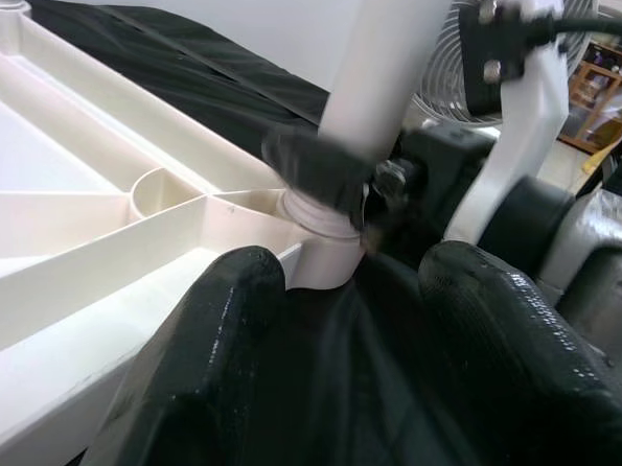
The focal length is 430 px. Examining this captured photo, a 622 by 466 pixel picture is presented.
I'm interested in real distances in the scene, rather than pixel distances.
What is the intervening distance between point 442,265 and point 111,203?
16.9cm

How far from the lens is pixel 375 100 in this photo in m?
0.178

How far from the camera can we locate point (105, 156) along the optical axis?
0.238 metres

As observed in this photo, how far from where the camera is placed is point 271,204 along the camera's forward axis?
224 millimetres

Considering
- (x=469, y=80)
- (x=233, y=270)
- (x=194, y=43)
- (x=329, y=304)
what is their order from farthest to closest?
(x=194, y=43) > (x=329, y=304) > (x=469, y=80) > (x=233, y=270)

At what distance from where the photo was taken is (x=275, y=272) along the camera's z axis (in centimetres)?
9.1

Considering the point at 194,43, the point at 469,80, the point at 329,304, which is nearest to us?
the point at 469,80

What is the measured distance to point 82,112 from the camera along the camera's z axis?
0.789ft

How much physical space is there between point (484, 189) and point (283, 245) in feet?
0.322

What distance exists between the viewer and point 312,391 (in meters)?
0.172

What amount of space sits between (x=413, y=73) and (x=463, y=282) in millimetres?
122

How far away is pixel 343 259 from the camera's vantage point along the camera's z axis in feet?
0.695

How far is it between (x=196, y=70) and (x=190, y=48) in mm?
77

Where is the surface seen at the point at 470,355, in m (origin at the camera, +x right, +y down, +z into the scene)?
(0.027, 0.021, 0.073)

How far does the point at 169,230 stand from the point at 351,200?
0.264 ft

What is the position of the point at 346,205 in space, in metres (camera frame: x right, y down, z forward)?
(0.015, -0.012, 0.183)

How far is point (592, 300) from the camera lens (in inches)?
4.71

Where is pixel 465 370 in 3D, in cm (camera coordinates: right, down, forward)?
(2.7, 2.4, 7.5)

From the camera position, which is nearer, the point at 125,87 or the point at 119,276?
the point at 119,276

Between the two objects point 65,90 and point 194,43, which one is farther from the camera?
point 194,43

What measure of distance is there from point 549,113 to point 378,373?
0.404 ft

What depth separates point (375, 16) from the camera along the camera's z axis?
16.6 centimetres

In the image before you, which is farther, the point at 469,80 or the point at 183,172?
the point at 183,172
